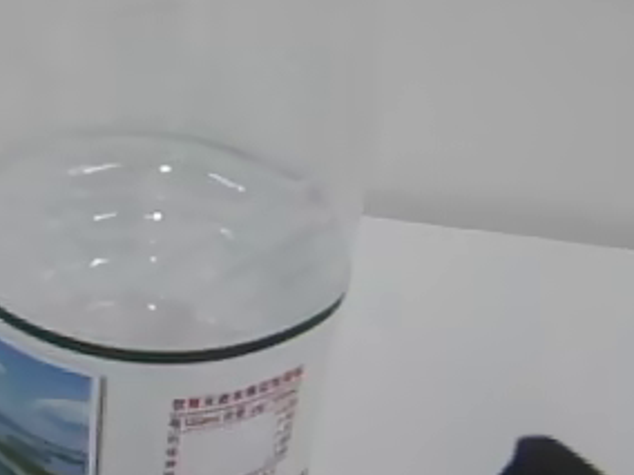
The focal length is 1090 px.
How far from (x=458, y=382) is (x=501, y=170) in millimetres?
113

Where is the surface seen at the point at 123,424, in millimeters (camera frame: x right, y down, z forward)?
(-26, 25, 144)

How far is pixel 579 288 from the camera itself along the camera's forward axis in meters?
0.390

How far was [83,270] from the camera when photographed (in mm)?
139

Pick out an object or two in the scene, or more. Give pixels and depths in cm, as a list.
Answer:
- bottle (146, 429): 14.5 cm

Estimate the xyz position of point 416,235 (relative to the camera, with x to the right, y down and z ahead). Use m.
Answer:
(0.036, -0.001, 0.407)

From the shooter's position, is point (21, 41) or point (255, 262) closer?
point (255, 262)

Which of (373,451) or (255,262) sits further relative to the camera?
(373,451)

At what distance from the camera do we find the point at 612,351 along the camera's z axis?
36.2cm

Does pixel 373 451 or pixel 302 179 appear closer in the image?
pixel 373 451

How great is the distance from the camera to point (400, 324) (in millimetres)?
360

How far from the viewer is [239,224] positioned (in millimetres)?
143

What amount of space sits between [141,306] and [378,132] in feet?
0.939

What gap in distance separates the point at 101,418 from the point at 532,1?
0.285 m

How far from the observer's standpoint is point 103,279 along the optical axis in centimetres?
13.9

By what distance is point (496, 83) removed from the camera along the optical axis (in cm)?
40.5

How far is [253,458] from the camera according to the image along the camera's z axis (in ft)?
0.514

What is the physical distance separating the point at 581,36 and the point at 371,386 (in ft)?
0.492
